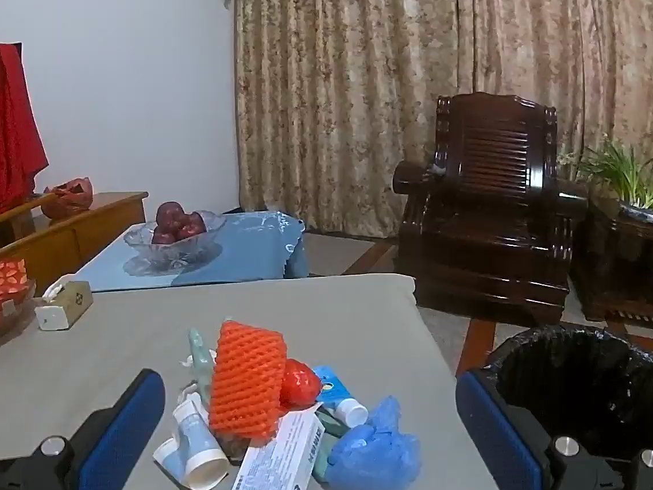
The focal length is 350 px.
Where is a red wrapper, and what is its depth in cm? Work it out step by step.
Location: (301, 385)
Edge pixels: (297, 410), (305, 364)
Apparent span = sqrt((305 - 297)^2 + (410 - 364)^2) = 47 px
Actual span: about 4.8 cm
Depth = focal length * actual span / apparent span = 350 * 4.8 / 47 = 35.7 cm
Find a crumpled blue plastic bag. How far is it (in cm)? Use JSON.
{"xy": [376, 448], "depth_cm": 28.6}
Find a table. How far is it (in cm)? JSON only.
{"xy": [23, 388], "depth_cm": 41.0}
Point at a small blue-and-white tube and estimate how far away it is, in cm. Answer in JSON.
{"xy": [339, 399], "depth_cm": 38.9}
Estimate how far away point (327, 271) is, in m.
1.976
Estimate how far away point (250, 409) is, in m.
0.300
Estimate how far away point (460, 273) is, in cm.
139.3
